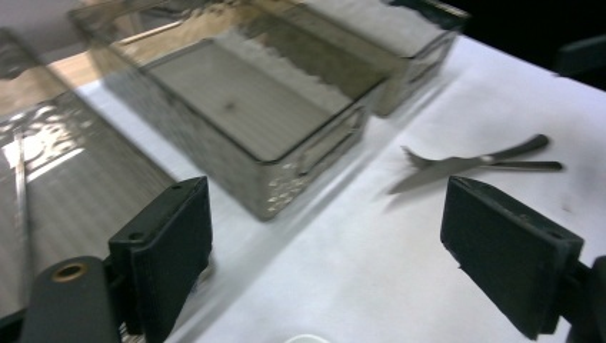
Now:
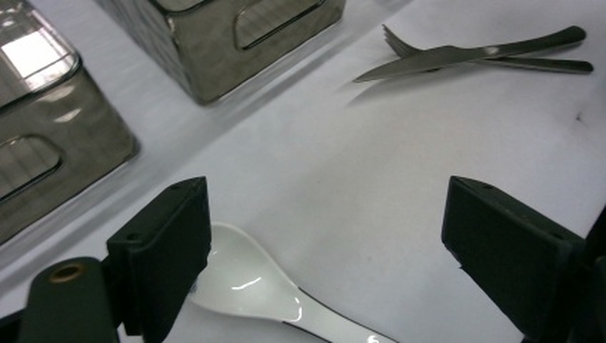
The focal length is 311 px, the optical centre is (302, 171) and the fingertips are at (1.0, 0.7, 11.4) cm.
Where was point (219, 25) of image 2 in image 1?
[292, 163]
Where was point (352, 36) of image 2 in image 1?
[374, 152]
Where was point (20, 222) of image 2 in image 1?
out of view
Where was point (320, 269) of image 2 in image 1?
out of view
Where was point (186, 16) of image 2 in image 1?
[275, 164]
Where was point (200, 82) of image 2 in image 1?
[269, 205]
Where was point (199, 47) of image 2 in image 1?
[276, 182]
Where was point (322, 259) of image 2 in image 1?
out of view
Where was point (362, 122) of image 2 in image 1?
[398, 226]
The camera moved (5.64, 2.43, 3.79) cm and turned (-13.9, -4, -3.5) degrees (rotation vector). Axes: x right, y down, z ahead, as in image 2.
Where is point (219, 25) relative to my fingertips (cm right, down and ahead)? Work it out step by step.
In image 1: (292, 163)
Lens distortion: small
Without the rotation = (292, 163) rotated by (13.9, 4, 3.5) degrees = (317, 86)
Shift in x = 317 − 219 = 98 px
Pixels from centre = 317 − 302 = 15 px
Depth = (focal length × move right − pixels from centre × move ahead) ÷ shift = (311 × 5.64 − 15 × 3.79) ÷ 98 = (1754.04 − 56.85) ÷ 98 = 1697.19 ÷ 98 = 17.3 cm
Right of the camera ≈ -4.7 cm
Down from the camera ≈ -8.2 cm
From the fingertips = (right, down, depth) − fingertips = (-4.7, -8.2, 17.3) − (1.0, 0.7, 11.4) = (-5.7, -8.9, 5.9) cm
Would closing now pinch that exact spot? no
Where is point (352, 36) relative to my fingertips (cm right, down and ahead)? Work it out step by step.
In image 1: (374, 152)
Lens distortion: small
Without the rotation = (374, 152) rotated by (13.9, 4, 3.5) degrees = (405, 78)
Shift in x = 405 − 352 = 53 px
Pixels from centre = 405 − 302 = 103 px
Depth = (focal length × move right − pixels from centre × move ahead) ÷ shift = (311 × 5.64 − 103 × 3.79) ÷ 53 = (1754.04 − 390.37) ÷ 53 = 1363.67 ÷ 53 = 25.7 cm
Right of the camera = (x − centre x) × depth ÷ focal length = (352 − 302) × 25.7 ÷ 311 = 4.1 cm
Down from the camera = (y − centre y) × depth ÷ focal length = (36 − 171) × 25.7 ÷ 311 = -11.2 cm
From the fingertips = (right, down, depth) − fingertips = (4.1, -11.2, 25.7) − (1.0, 0.7, 11.4) = (3.1, -11.9, 14.3) cm
Would closing now pinch that exact spot? no
